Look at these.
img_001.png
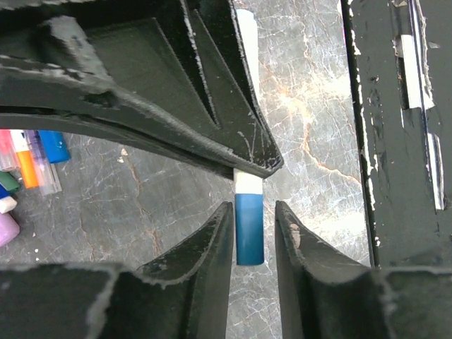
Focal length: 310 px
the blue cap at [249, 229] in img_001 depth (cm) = 13.0
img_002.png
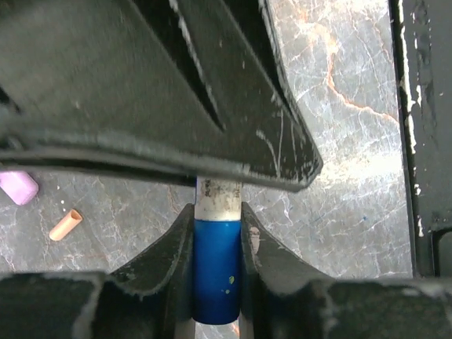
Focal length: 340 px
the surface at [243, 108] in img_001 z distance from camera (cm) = 12.8
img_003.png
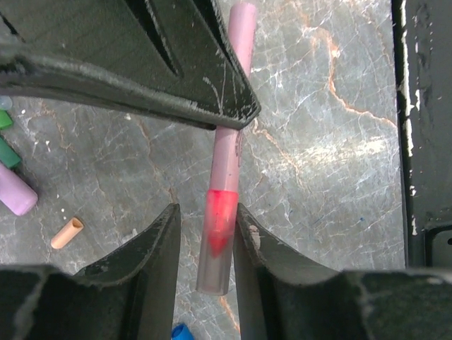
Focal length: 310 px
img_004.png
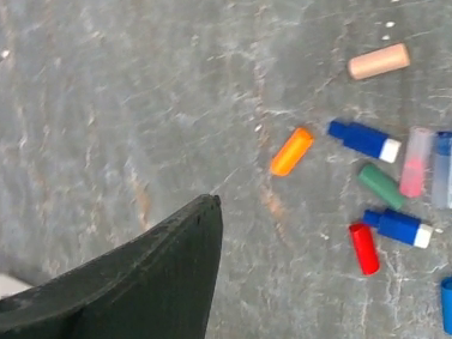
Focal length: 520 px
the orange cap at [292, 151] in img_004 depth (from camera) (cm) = 30.6
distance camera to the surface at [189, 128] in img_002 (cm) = 7.4
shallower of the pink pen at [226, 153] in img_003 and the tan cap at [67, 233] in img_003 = pink pen
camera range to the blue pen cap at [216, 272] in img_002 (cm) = 10.4
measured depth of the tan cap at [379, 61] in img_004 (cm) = 26.4
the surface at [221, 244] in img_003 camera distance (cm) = 11.5
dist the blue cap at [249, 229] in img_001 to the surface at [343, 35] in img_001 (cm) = 22.9
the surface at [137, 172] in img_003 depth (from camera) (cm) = 25.6
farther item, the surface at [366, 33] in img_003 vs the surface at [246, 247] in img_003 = surface at [366, 33] in img_003
